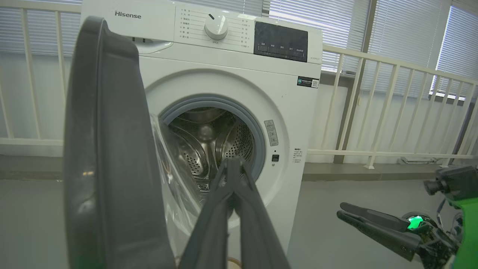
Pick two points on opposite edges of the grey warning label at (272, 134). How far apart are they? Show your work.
Real span ≈ 7.7 cm
Edge pixels: (268, 120), (275, 145)
Apparent span = √((275 - 268)² + (145 - 120)²) = 26 px
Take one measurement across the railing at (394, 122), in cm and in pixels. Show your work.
Real span ≈ 74.9 cm
Edge pixels: (388, 156), (406, 62)
Apparent span = √((406 - 388)² + (156 - 62)²) = 96 px
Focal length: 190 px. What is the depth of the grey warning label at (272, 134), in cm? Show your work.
Depth = focal length × real span / apparent span = 190 × 7.7 / 26 = 56.3 cm
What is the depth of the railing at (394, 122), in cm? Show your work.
Depth = focal length × real span / apparent span = 190 × 74.9 / 96 = 148.2 cm
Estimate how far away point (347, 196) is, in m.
1.19
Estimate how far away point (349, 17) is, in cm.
123.1
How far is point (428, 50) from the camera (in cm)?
135.3
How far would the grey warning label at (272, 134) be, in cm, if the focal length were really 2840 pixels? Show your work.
Depth = focal length × real span / apparent span = 2840 × 7.7 / 26 = 841.1 cm
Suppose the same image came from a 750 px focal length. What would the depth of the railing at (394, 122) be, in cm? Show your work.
Depth = focal length × real span / apparent span = 750 × 74.9 / 96 = 585.2 cm
